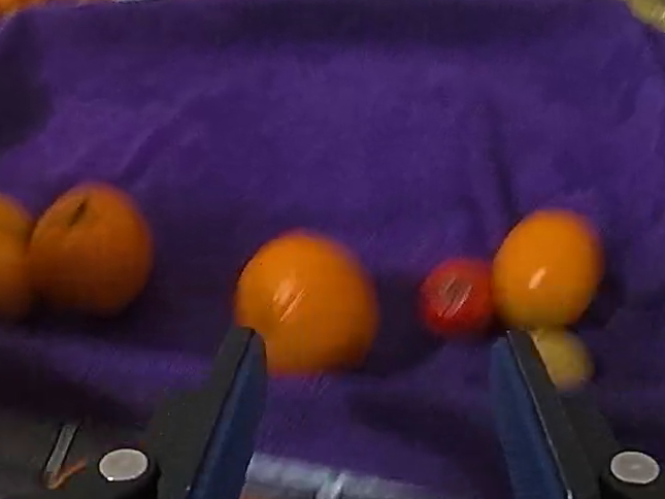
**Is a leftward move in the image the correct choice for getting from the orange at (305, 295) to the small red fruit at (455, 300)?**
No

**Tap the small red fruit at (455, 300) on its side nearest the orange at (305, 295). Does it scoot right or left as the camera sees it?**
Right

